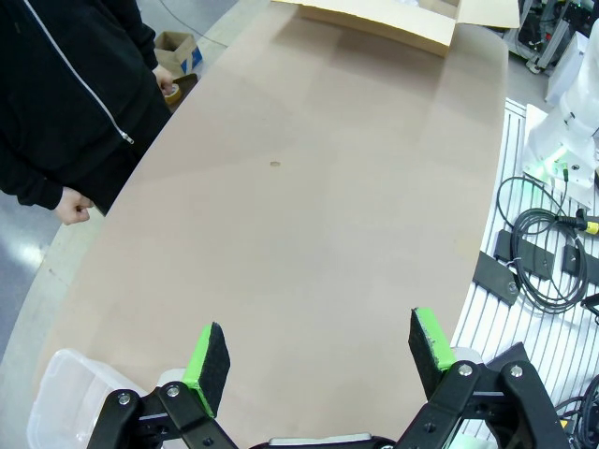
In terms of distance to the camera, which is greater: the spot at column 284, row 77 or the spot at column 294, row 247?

The spot at column 284, row 77, I'd say.

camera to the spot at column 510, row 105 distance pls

I'd say 738 millimetres.

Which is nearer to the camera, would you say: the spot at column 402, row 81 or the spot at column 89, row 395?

The spot at column 89, row 395 is closer to the camera.

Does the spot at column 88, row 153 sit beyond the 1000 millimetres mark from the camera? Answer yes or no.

No

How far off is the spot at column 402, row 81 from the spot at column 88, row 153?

It comes to 637 millimetres.

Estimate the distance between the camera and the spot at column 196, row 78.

Close to 1811 millimetres.

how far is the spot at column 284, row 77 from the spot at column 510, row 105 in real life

About 608 millimetres, straight-line.

